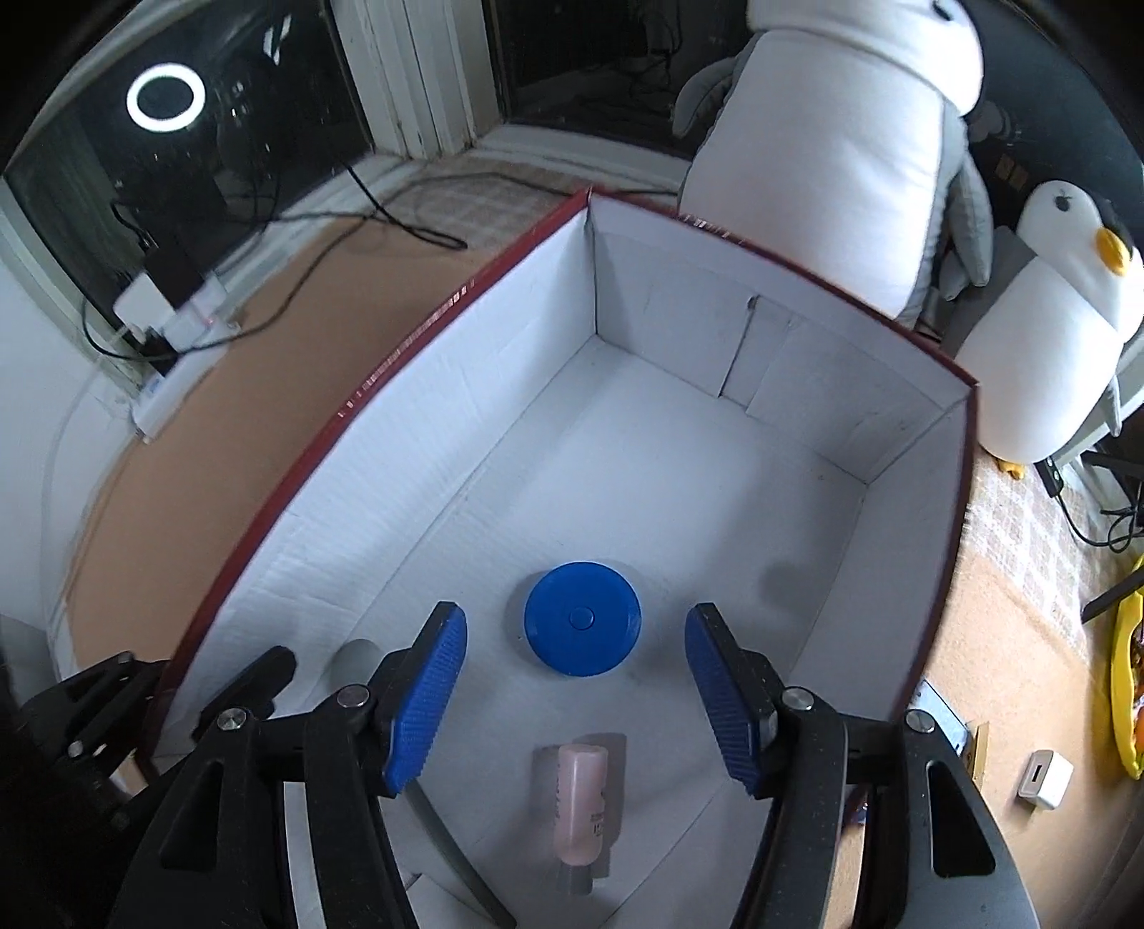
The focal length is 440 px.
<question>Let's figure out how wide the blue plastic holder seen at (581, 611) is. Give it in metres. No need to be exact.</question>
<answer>The blue plastic holder seen at (581, 611): about 0.05 metres.</answer>
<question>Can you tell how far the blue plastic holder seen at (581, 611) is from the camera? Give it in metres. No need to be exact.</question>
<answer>Its depth is about 0.18 metres.</answer>
